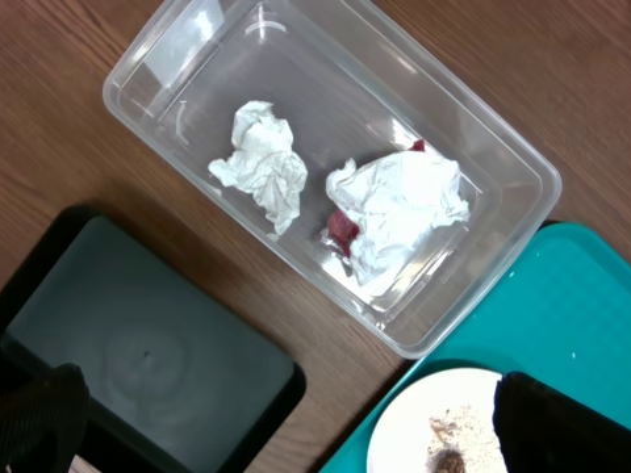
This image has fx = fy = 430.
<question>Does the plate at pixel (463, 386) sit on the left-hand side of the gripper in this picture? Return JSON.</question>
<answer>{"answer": false}</answer>
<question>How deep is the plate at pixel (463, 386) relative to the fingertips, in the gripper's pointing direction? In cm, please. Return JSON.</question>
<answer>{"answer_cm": 24.0}</answer>
